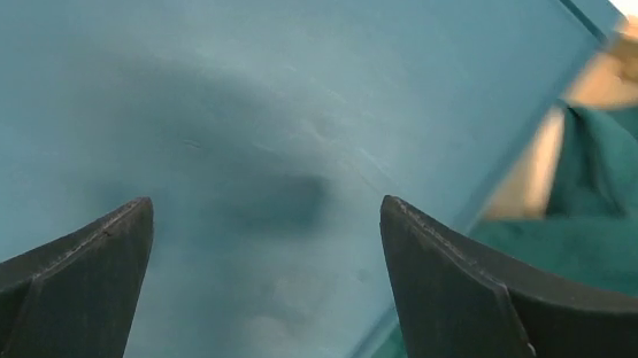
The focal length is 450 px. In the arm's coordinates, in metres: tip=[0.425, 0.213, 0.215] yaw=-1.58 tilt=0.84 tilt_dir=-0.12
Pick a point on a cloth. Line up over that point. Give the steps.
Cloth: pixel (585, 239)
Spot straight below the gripper: (256, 192)
Gap right in the image ≈ 0.211 m
Gap up in the image ≈ -0.042 m
Image right, in the arm's axes = (cos(yaw), sin(yaw)) = (cos(-1.58), sin(-1.58)) = (-0.009, -1.000)
Image up, in the arm's axes = (-sin(yaw), cos(yaw)) = (1.000, -0.009)
Move = gap right * image right + gap up * image up = 0.211 * (-0.009, -1.000) + (-0.042) * (1.000, -0.009) = (-0.044, -0.211) m
New position = tip + move = (0.425, 0.213) + (-0.044, -0.211) = (0.381, 0.002) m
Length of the move = sqrt((-0.044)^2 + (-0.211)^2) = 0.216 m
Lined up to begin with (within 0.02 m)? 0.216 >= 0.02, so no
